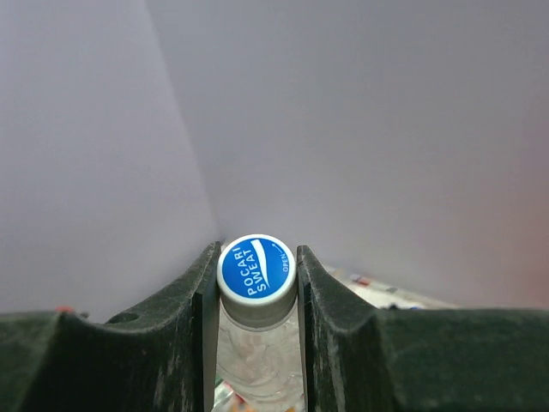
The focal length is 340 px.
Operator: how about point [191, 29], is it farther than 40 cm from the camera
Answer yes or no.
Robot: yes
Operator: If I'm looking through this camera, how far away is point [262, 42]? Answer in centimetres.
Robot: about 73.0 cm
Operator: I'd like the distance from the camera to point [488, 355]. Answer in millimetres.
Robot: about 31 mm
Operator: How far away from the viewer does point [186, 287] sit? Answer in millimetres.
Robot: about 96 mm
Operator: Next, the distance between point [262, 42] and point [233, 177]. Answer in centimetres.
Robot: about 40.7 cm
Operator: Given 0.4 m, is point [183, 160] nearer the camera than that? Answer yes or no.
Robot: no
